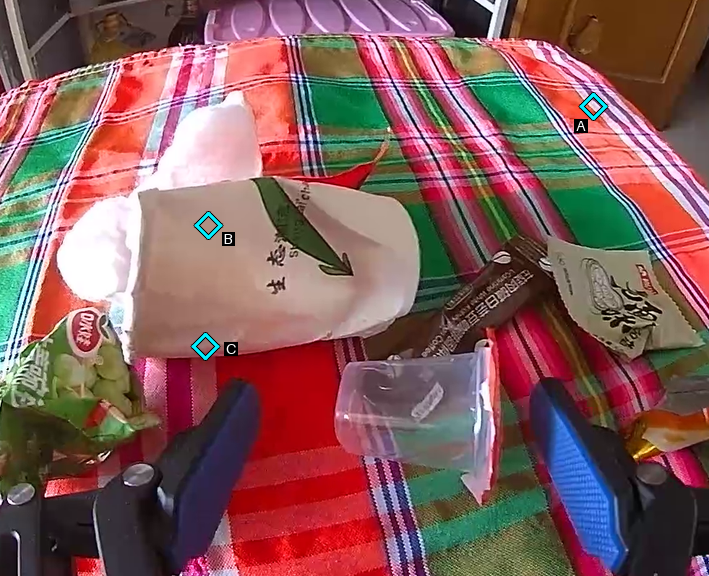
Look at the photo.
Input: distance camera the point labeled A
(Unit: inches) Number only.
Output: 10.7
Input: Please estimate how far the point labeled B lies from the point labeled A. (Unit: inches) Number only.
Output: 11.8
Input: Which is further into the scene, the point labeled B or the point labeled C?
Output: point labeled C
